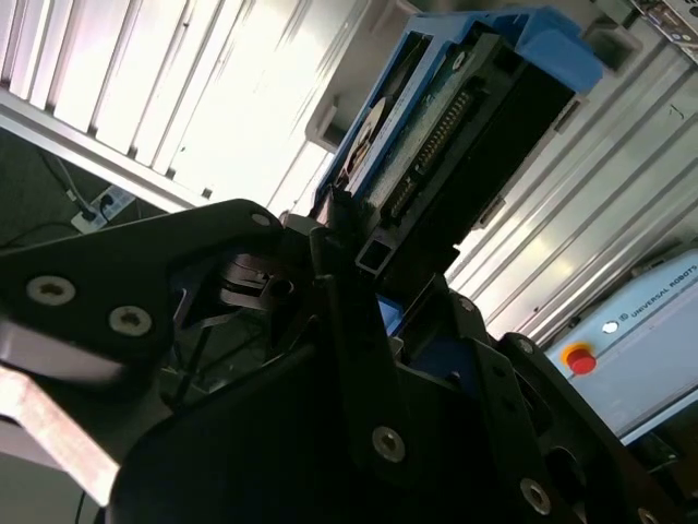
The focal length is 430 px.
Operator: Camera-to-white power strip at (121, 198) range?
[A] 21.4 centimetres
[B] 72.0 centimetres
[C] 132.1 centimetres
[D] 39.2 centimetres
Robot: C
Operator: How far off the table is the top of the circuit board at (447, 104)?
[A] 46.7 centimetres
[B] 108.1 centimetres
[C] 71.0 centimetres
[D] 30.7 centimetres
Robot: D
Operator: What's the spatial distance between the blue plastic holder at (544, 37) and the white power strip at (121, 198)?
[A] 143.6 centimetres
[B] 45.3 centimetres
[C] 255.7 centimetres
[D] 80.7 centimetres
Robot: A
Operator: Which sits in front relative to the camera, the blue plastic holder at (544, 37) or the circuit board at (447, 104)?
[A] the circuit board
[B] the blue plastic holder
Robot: B
